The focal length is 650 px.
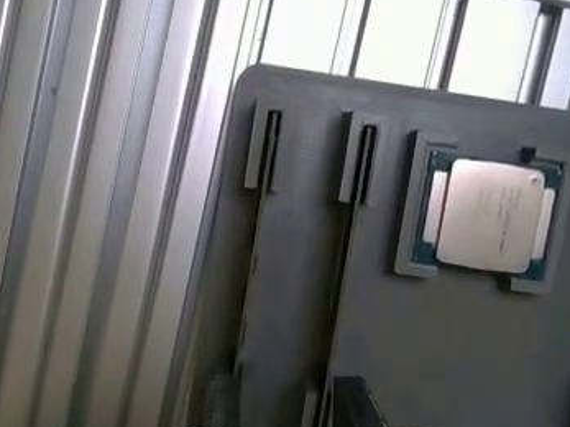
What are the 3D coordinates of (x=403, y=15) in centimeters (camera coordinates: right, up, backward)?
(4.9, 8.2, -27.2)

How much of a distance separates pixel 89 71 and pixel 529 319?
0.211 m

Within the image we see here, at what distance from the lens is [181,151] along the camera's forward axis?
271 millimetres

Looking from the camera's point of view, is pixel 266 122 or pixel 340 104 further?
pixel 340 104

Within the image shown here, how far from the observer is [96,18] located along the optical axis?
263 millimetres

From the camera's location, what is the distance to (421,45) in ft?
0.896

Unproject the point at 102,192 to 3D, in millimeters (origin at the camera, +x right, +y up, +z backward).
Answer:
(-77, 9, -269)

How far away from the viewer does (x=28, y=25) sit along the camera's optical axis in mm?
261

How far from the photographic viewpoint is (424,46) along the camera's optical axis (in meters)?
0.273

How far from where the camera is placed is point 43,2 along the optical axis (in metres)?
0.261

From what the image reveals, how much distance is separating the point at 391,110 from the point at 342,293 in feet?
0.252

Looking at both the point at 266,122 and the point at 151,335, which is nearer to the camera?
the point at 266,122

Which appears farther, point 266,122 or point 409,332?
point 409,332

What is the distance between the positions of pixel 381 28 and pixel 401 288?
108 millimetres

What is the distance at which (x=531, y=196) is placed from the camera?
0.854 feet

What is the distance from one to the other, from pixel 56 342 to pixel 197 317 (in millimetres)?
62

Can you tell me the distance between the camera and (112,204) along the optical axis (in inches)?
10.68

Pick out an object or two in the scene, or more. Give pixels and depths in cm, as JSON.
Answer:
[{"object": "square silver processor chip", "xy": [493, 215], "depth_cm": 26.0}]
